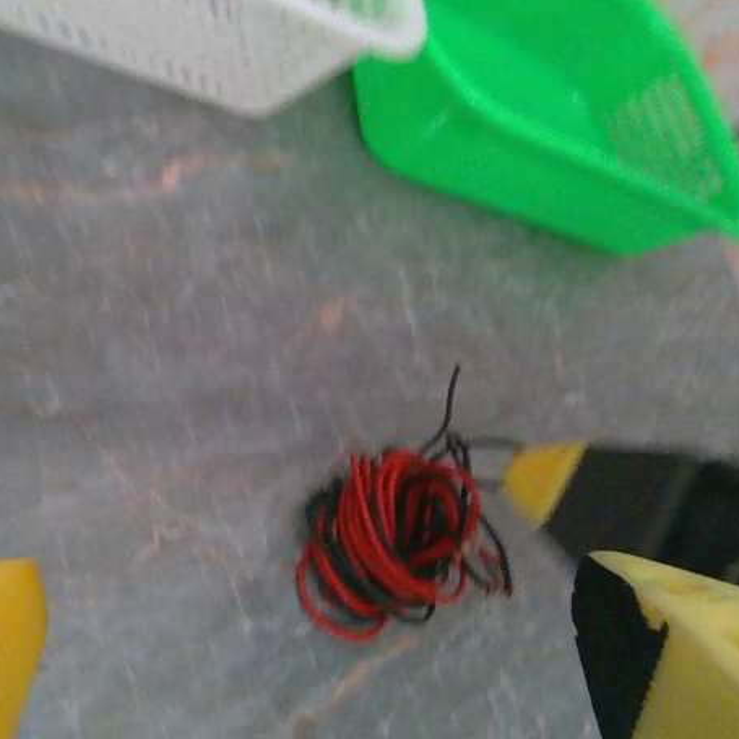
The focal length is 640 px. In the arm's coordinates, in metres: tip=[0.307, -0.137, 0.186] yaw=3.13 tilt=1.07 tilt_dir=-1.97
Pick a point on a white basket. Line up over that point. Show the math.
White basket: at (237, 33)
Spot straight below the gripper: (35, 648)
Error right in the picture ≈ 0.026 m
Error up in the picture ≈ 0.257 m
Picture right, in the arm's axes = (cos(yaw), sin(yaw)) = (cos(3.13), sin(3.13)) = (-1.000, 0.012)
Picture up, in the arm's axes = (-sin(yaw), cos(yaw)) = (-0.012, -1.000)
Move = error right × picture right + error up × picture up = 0.026 × (-1.000, 0.012) + 0.257 × (-0.012, -1.000) = (-0.029, -0.257) m
Target = tip + move = (0.307, -0.137) + (-0.029, -0.257) = (0.278, -0.394) m
Length of the move = √((-0.029)² + (-0.257)²) = 0.259 m
Lined up to begin with (within 0.02 m)? 0.259 ≥ 0.02, so no
